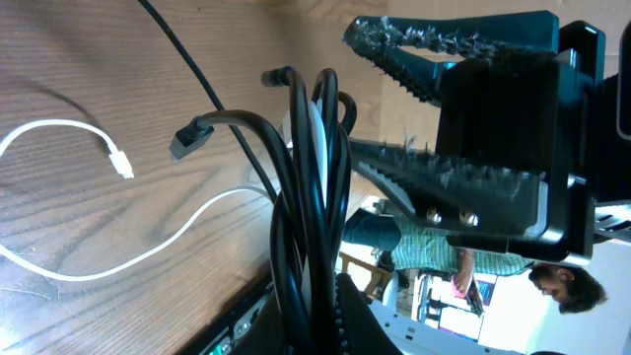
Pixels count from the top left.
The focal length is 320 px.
### Determine whether the spot at [54, 197] is positioned farther from the camera than the spot at [534, 39]. Yes or no?
Yes

### checking depth order, the spot at [572, 25] or the spot at [102, 185] nearer the camera?
The spot at [572, 25]

### What's the camera depth reading for the spot at [429, 183]?
~11.8 centimeters

### what is distance of the spot at [50, 271] to the camera
~24.4 centimeters

